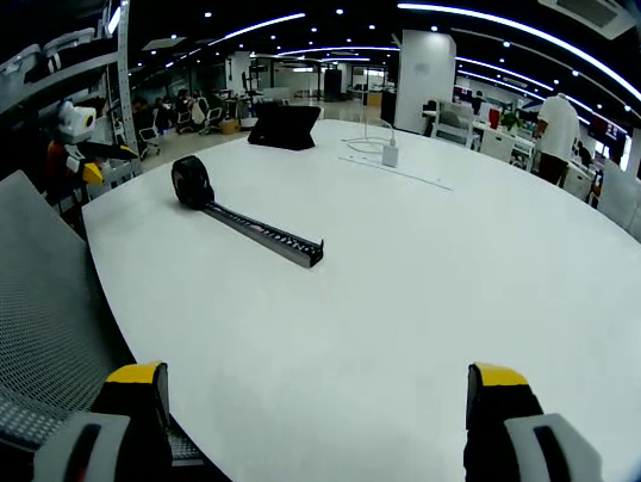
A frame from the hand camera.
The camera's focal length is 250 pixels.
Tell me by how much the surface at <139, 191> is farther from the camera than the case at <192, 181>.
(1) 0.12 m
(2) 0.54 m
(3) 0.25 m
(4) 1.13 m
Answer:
1
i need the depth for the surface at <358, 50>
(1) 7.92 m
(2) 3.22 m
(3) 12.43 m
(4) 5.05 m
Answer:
4
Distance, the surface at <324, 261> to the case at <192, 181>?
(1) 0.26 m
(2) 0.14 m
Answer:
1
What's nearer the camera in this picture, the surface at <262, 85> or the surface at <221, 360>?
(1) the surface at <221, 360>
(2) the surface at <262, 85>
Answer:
1
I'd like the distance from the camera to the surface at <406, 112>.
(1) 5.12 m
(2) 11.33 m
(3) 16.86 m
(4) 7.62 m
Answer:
1
